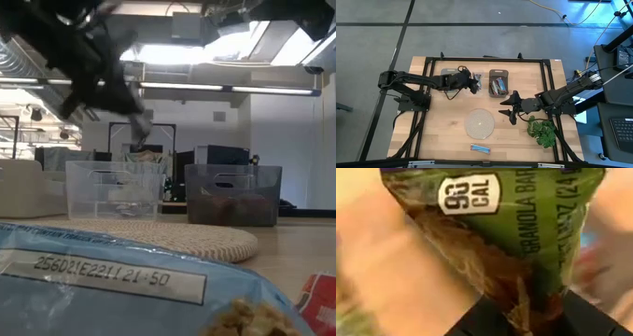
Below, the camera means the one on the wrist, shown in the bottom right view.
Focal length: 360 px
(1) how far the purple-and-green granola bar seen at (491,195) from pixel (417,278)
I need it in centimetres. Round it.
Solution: Approx. 23 centimetres
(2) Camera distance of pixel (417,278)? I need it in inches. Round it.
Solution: Approx. 11 inches
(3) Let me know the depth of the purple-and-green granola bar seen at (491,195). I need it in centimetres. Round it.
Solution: Approx. 6 centimetres
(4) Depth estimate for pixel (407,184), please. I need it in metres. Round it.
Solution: Approx. 0.07 metres
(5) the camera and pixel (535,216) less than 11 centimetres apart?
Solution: Yep
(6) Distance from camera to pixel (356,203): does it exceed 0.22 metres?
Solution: Yep
